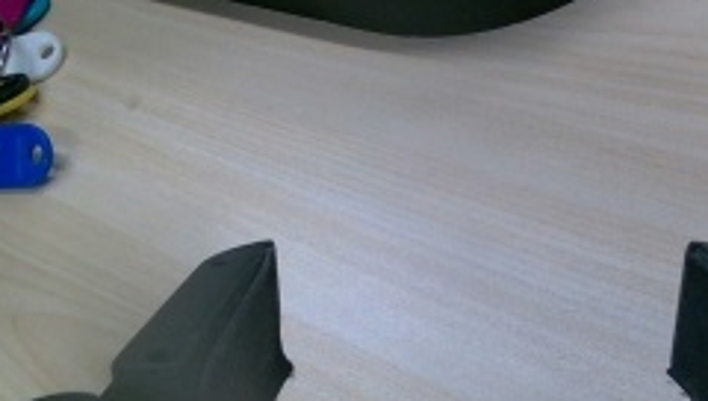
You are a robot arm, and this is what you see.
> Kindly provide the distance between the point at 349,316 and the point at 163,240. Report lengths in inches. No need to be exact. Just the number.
3
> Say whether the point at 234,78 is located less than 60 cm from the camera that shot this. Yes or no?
Yes
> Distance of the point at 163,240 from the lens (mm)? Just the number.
201
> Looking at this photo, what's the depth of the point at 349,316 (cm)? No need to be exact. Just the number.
17
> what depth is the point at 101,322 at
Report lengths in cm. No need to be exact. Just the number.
19
